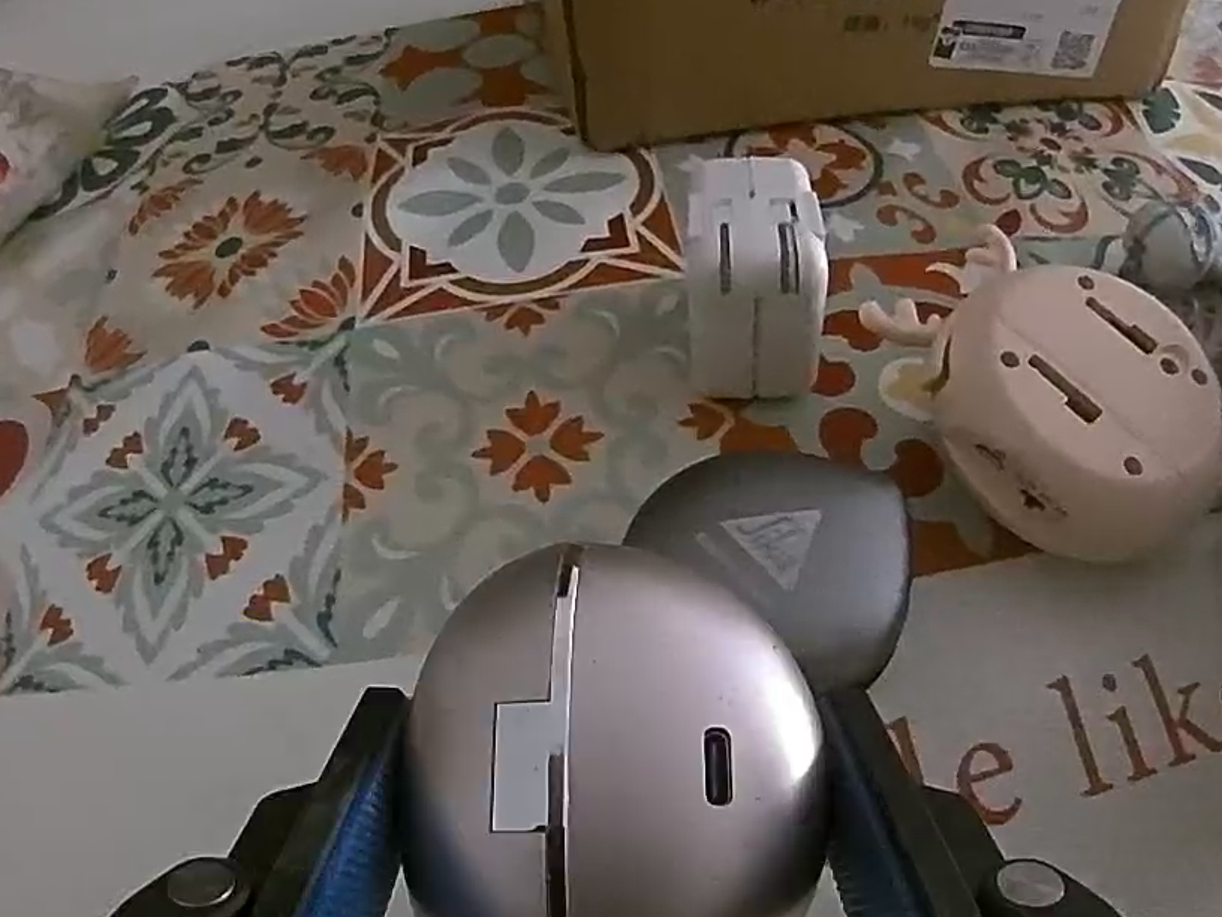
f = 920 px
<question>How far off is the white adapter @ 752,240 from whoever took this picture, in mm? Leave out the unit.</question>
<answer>187</answer>
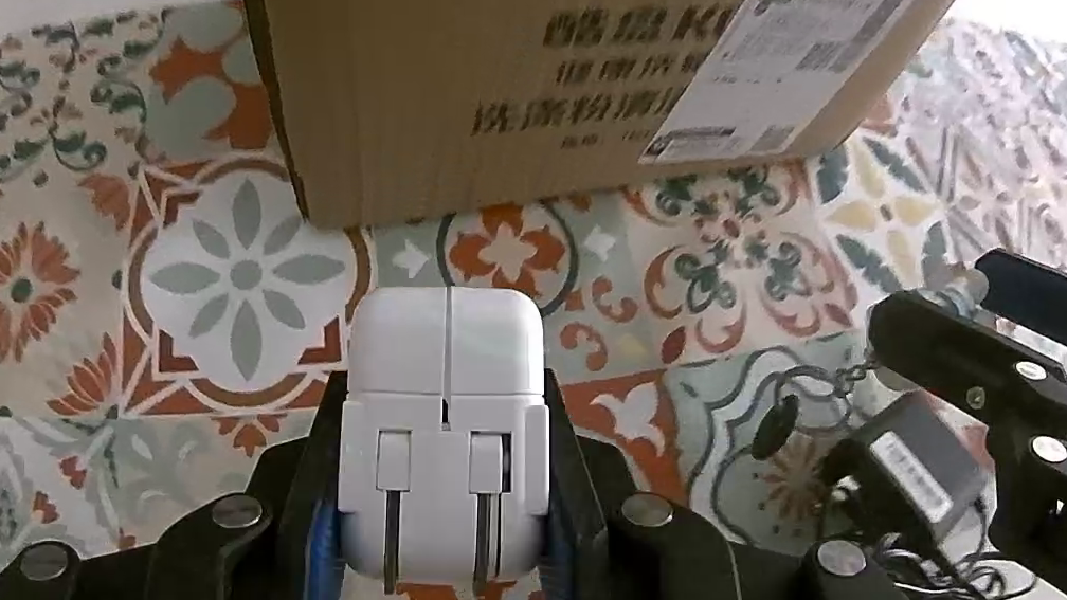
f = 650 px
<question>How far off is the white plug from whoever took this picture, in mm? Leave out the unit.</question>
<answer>87</answer>
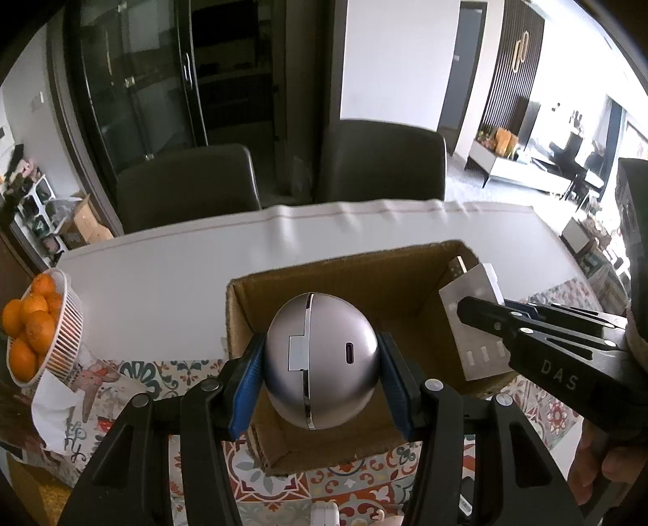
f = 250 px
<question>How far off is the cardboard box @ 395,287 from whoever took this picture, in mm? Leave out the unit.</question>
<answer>266</answer>
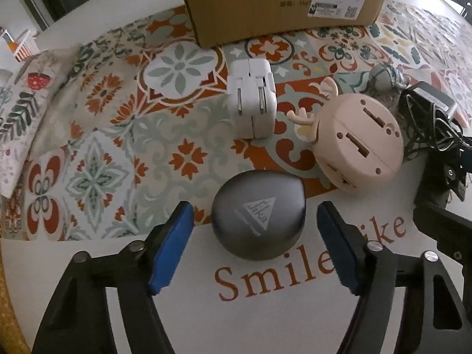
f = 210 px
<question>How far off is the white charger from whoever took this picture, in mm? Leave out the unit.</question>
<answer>124</answer>
